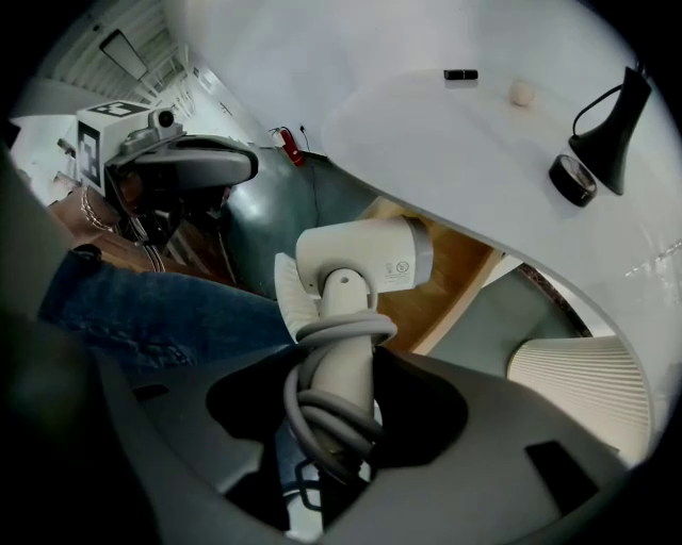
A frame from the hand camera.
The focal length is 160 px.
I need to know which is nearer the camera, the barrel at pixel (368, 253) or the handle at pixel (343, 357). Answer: the handle
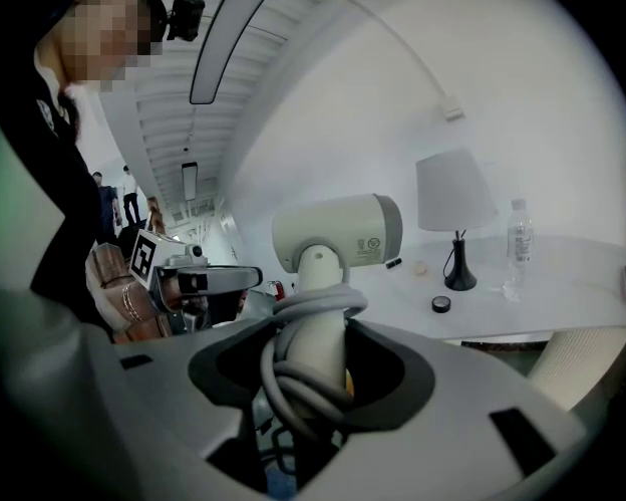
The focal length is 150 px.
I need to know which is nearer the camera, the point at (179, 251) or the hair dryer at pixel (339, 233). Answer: the hair dryer at pixel (339, 233)
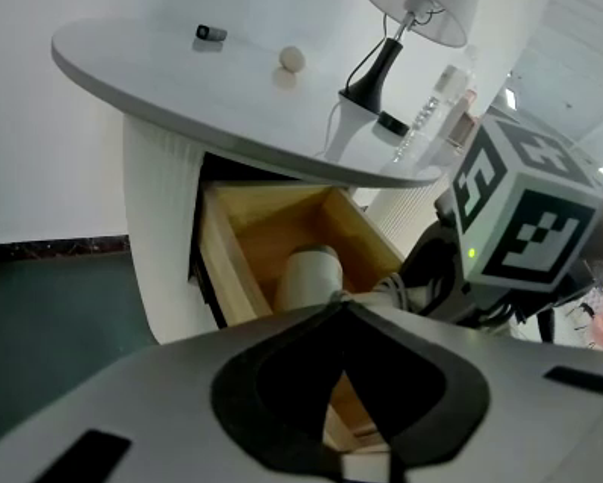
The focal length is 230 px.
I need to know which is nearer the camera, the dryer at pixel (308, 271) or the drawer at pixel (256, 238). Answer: the dryer
